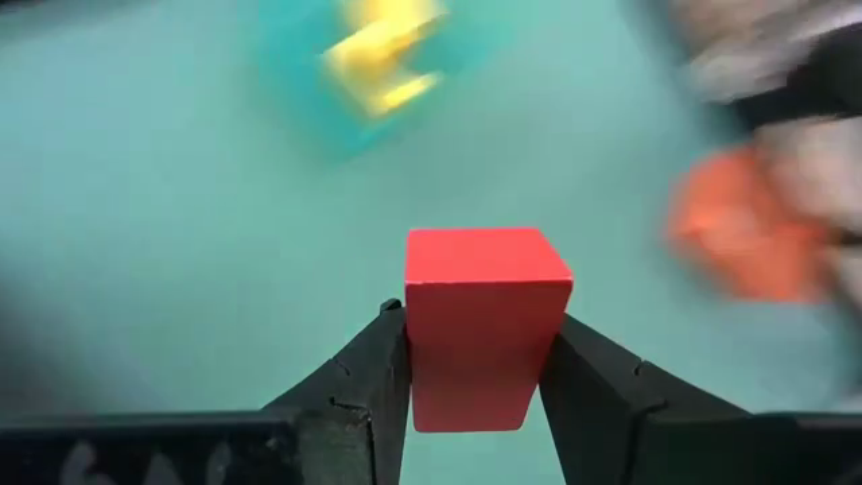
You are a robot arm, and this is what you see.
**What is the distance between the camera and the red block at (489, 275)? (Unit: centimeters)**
8.2

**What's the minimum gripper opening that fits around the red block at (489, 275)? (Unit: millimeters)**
31

